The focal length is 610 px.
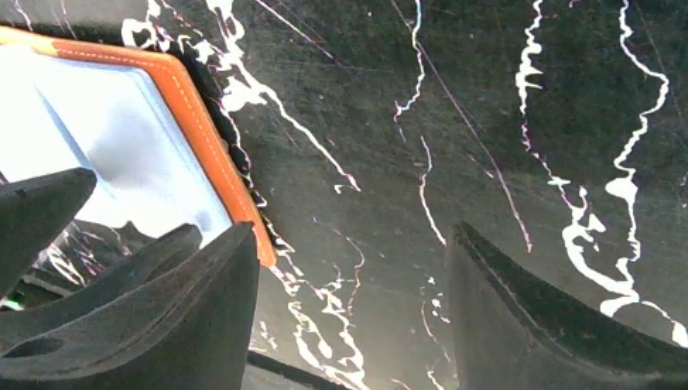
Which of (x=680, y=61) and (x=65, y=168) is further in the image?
(x=65, y=168)

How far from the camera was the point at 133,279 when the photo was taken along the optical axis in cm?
20.3

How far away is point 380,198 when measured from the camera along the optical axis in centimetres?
19.3

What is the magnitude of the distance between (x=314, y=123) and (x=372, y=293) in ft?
0.280

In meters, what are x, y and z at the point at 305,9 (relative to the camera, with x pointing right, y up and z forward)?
(-0.010, 0.047, 0.151)

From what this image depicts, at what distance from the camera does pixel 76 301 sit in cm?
18.2

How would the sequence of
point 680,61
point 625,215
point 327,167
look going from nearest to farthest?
point 680,61
point 625,215
point 327,167

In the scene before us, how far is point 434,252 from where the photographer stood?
201mm

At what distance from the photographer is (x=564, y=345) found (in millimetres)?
76

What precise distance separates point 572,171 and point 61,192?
196mm

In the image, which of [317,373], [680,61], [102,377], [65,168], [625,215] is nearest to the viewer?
[102,377]

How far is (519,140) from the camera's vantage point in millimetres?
150

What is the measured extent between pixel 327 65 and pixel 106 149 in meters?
0.120

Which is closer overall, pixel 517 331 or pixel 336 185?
pixel 517 331

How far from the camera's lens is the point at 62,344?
7.7 cm

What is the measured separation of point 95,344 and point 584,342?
6.1 cm

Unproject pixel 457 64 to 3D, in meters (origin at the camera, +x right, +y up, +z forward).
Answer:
(0.026, 0.031, 0.141)

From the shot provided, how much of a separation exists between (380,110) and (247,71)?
43mm

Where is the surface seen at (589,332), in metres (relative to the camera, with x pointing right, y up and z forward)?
(0.032, -0.018, 0.081)

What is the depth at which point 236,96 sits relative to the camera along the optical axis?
19.1 centimetres

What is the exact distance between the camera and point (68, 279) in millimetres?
435

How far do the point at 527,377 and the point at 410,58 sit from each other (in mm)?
88

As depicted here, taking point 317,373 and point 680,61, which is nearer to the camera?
point 680,61
